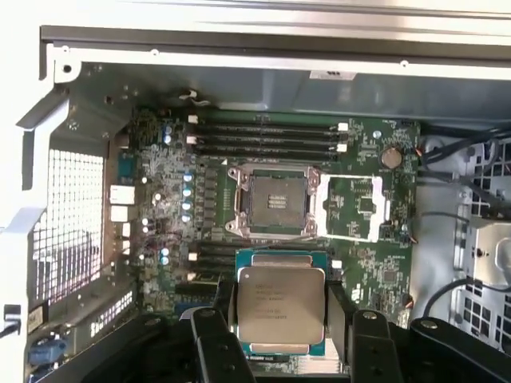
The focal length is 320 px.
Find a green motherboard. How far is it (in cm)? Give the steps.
Location: (375, 264)
Opposite edges: (142, 212), (408, 219)
Size in the image = √((408 − 142)² + (219 − 212)²) = 266 px
Physical size ≈ 27.5 cm
Distance = focal length × physical size ÷ size in the image = 320 × 27.5 ÷ 266 = 33.1 cm
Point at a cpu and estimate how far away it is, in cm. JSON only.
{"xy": [281, 306], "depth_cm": 15.1}
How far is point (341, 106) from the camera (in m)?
0.288
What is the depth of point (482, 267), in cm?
24.3
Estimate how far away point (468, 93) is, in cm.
23.9
